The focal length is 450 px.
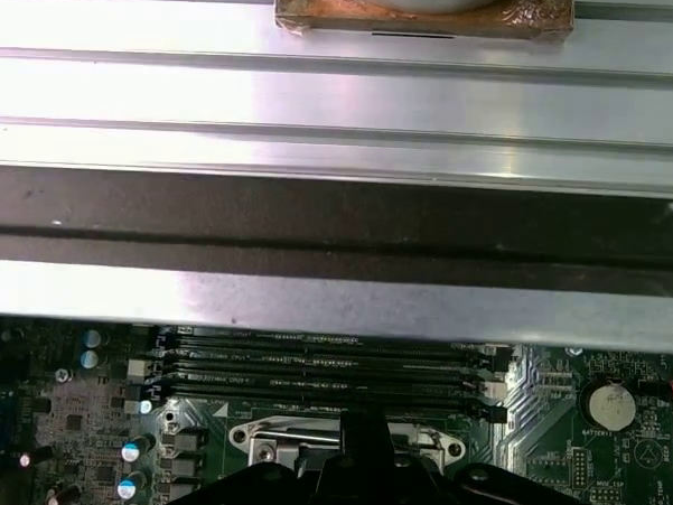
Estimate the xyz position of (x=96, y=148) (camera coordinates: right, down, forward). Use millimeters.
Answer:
(-129, -56, 238)

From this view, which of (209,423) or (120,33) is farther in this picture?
(120,33)

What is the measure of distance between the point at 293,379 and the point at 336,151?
0.388 feet

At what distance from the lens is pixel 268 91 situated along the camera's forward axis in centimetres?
23.9

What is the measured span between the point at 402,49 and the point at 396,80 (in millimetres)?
17

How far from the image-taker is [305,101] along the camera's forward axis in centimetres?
23.9

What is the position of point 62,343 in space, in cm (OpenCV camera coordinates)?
(-12.5, 4.2, 20.1)

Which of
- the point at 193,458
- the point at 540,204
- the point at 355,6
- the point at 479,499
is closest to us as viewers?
the point at 540,204

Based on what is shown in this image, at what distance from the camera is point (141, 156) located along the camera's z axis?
9.36 inches

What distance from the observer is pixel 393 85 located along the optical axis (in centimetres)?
23.9

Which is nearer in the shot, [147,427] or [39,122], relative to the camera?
[147,427]

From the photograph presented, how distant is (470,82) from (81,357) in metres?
0.234

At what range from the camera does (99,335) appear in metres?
0.195

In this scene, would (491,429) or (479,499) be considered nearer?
(479,499)

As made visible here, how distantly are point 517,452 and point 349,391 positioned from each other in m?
0.078

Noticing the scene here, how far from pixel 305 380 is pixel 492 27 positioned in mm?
203

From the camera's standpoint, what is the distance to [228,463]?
0.192 meters

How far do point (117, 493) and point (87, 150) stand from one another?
0.562 ft

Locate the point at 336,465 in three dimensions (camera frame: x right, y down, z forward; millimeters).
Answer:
(0, 53, 110)

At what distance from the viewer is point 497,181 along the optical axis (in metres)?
0.235

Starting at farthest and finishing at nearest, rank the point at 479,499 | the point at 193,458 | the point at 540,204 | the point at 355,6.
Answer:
1. the point at 355,6
2. the point at 193,458
3. the point at 479,499
4. the point at 540,204

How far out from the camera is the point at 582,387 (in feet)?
0.638

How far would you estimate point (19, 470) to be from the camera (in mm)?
187
